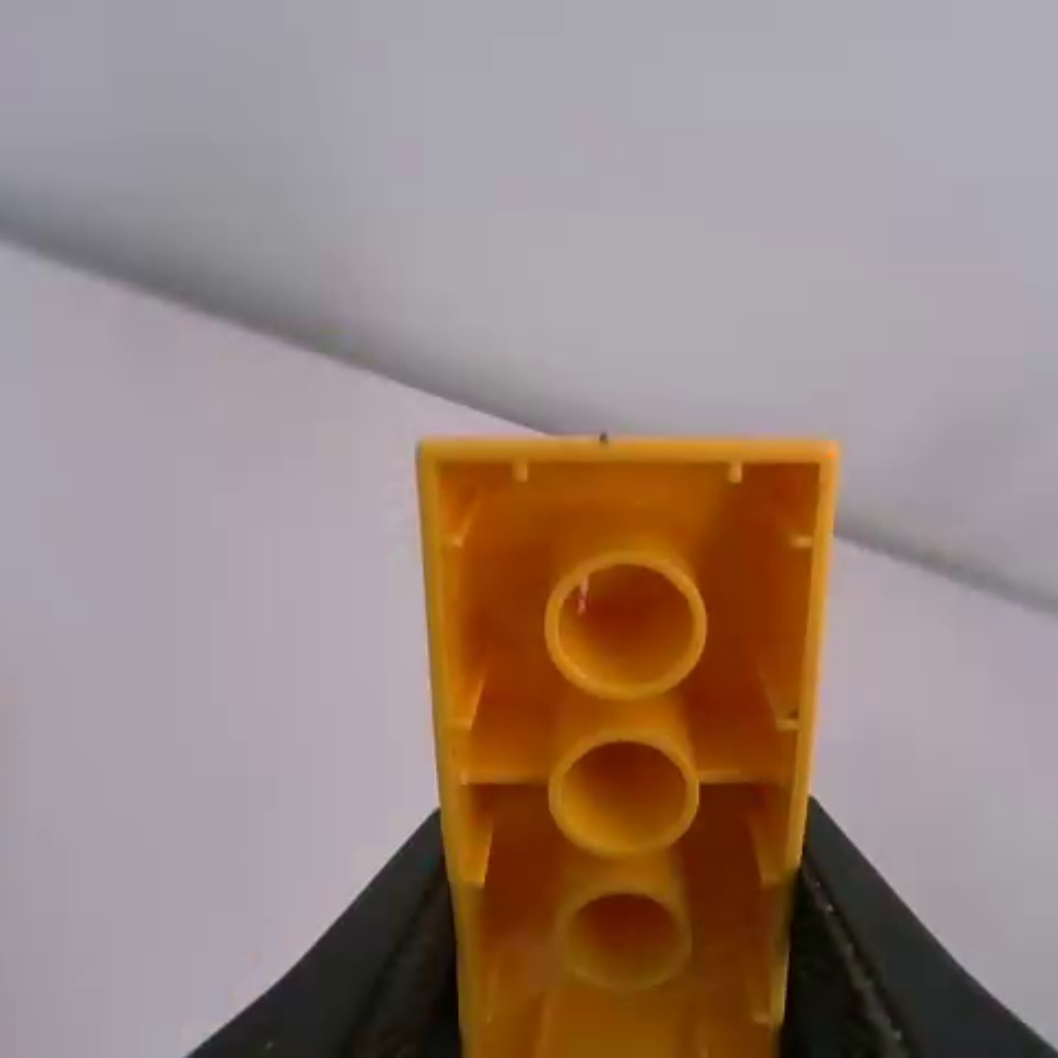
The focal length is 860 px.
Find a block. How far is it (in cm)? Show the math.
Location: (624, 728)
Opposite edges: (437, 748), (812, 748)
Span in the image = 812 - 437 = 375 px
Physical span ≈ 3.1 cm
Distance from the camera = focal length · physical span / span in the image = 860 · 3.1 / 375 = 7.1 cm
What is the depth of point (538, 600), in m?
0.077
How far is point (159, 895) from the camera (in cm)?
28.7
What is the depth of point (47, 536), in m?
0.324
